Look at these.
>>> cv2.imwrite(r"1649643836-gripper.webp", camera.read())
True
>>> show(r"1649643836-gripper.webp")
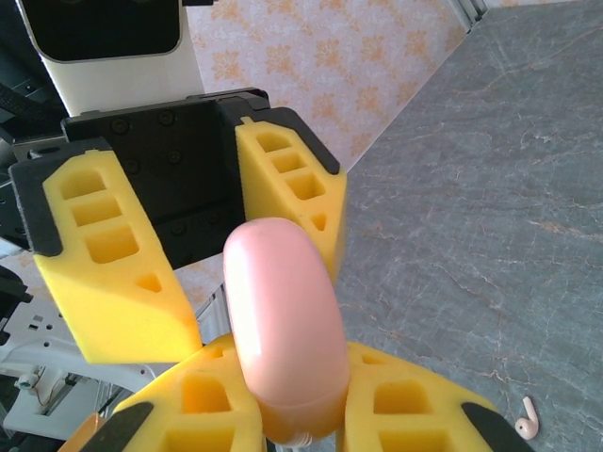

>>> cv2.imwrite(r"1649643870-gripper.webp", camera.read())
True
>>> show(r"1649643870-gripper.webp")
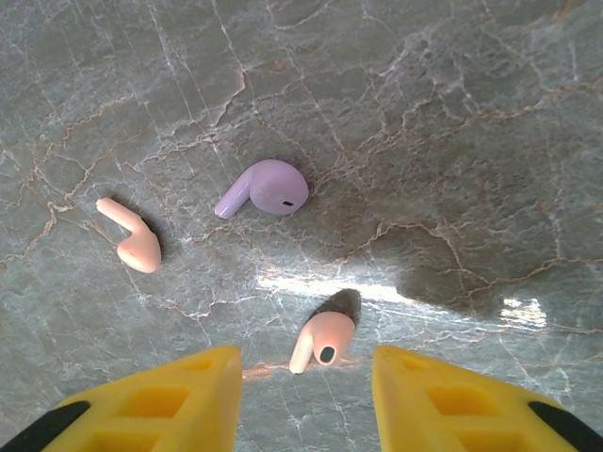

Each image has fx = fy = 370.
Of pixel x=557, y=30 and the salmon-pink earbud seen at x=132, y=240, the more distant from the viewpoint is the salmon-pink earbud seen at x=132, y=240.
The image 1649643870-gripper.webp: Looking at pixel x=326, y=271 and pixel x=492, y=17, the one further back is pixel x=326, y=271.
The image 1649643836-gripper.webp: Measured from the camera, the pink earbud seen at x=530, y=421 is 30.4 centimetres away.
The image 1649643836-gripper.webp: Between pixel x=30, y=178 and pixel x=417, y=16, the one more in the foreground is pixel x=30, y=178.
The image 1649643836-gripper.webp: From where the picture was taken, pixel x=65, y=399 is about 120.8 centimetres away.
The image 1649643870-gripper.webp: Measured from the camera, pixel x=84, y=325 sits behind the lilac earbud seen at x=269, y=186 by 7.0 centimetres.
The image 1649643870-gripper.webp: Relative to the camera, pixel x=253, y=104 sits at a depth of 10.7 centimetres.
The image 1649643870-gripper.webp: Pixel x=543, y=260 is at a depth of 9.3 centimetres.
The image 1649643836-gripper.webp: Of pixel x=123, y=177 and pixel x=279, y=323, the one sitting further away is pixel x=123, y=177.
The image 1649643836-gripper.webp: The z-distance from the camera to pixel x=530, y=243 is 39.0 centimetres.
